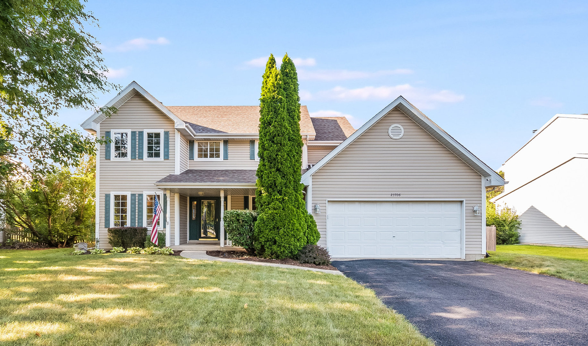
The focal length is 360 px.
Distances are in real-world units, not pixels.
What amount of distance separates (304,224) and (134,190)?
7607 mm

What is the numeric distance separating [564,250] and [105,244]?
19.9 meters

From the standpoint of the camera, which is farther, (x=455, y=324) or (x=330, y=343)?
(x=455, y=324)

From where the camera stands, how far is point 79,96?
12.1 meters

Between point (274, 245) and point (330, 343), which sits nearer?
point (330, 343)

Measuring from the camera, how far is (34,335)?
4.08 meters

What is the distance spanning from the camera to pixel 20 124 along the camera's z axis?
11.6 meters

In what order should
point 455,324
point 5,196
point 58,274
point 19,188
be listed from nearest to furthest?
point 455,324 < point 58,274 < point 5,196 < point 19,188

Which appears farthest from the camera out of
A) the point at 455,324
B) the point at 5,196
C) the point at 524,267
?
the point at 5,196

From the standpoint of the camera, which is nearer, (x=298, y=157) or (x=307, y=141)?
(x=298, y=157)

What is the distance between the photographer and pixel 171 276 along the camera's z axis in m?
7.92

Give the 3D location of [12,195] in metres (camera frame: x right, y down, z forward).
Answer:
(-10.52, 0.83, 13.40)

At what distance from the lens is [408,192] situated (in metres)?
12.6

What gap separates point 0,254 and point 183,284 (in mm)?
10796

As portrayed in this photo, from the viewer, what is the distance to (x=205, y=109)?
762 inches

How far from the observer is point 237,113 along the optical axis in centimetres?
1864

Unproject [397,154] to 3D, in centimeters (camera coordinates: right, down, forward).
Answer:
(368, -64, 1276)

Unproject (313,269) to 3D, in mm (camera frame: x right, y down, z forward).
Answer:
(519, 2557, 9523)

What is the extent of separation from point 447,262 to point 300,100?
7.30 metres

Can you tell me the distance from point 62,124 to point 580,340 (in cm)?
1360

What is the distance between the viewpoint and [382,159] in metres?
12.8

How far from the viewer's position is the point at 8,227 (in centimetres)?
1742

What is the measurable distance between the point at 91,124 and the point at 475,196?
14866 mm
